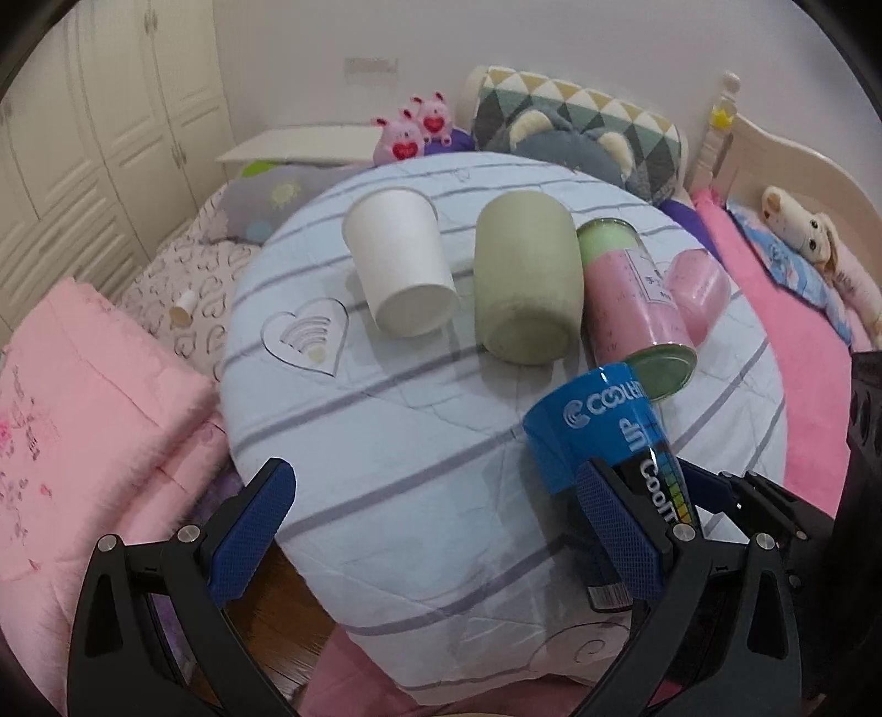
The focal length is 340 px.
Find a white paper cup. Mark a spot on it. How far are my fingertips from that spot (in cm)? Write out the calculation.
Where the fingertips would meet: at (433, 451), depth ≈ 13.1 cm
White paper cup: at (390, 230), depth ≈ 20.0 cm
Forward = object depth − fingertip depth = 20.0 − 13.1 = 6.9 cm
Right of the fingertips ≈ -2.7 cm
Down from the fingertips ≈ -11.7 cm
Straight-line distance = √(forward² + right² + down²) = √(6.9² + (-2.7)² + (-11.7)²) = 13.8 cm
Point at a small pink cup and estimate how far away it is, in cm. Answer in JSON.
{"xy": [696, 279], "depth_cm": 20.1}
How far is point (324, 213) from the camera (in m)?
0.313
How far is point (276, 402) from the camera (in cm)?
19.2
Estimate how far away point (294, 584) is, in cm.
61.3
